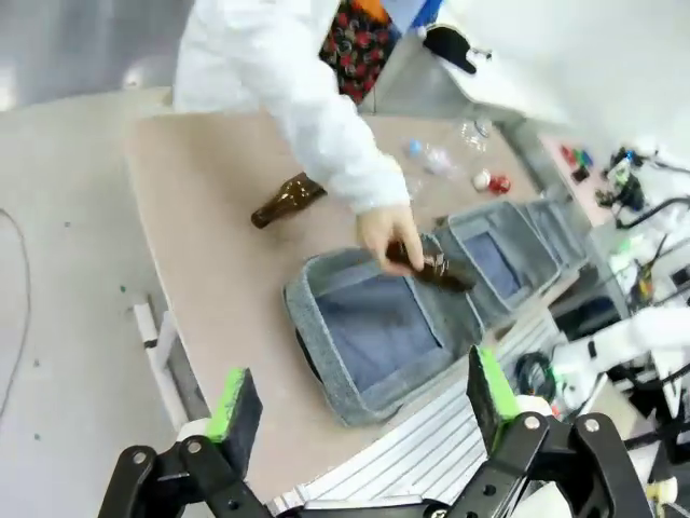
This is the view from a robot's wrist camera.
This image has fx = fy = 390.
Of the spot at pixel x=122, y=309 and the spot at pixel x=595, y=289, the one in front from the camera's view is the spot at pixel x=122, y=309.
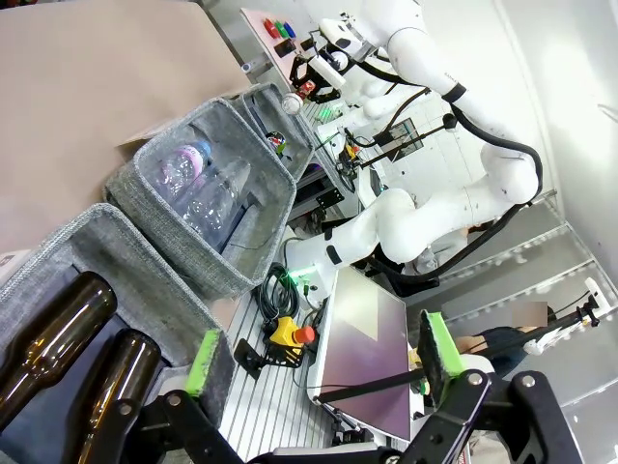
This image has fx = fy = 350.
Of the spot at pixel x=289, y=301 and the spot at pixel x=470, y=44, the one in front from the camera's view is the spot at pixel x=289, y=301.
